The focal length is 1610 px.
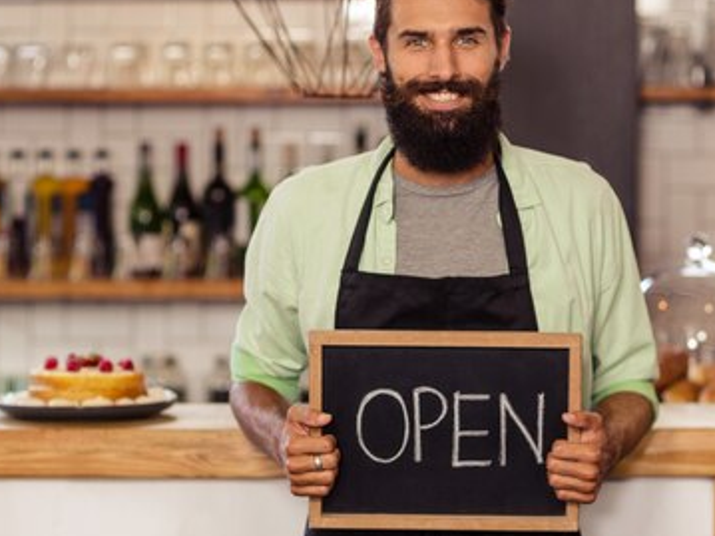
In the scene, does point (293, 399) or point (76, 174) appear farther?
point (76, 174)

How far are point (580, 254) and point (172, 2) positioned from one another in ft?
11.0

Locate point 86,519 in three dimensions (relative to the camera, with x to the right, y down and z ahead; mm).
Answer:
(-461, 428, 2765)

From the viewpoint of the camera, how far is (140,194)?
550 centimetres

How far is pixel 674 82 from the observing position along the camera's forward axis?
5063mm

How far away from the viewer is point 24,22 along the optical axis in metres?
5.60

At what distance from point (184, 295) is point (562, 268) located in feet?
9.28

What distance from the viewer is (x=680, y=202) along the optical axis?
535 centimetres

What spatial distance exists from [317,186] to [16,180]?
3154mm

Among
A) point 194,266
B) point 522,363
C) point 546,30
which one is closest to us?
point 522,363

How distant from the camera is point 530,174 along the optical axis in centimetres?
251

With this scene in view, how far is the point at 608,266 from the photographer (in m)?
2.50

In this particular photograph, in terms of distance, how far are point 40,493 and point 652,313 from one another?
4.16 ft

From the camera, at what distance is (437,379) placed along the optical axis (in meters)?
2.30

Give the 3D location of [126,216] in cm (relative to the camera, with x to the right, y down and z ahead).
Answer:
(-79, -18, 553)

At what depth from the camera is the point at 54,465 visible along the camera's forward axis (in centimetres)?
275

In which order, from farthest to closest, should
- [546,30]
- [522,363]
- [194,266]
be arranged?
[194,266]
[546,30]
[522,363]

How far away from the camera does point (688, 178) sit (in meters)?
5.35

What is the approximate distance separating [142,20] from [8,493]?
308 cm

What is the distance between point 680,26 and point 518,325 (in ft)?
9.35

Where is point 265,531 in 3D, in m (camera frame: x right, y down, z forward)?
(-0.16, 0.45, 2.75)

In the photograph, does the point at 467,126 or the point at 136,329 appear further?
the point at 136,329

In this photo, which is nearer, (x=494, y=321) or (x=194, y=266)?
(x=494, y=321)
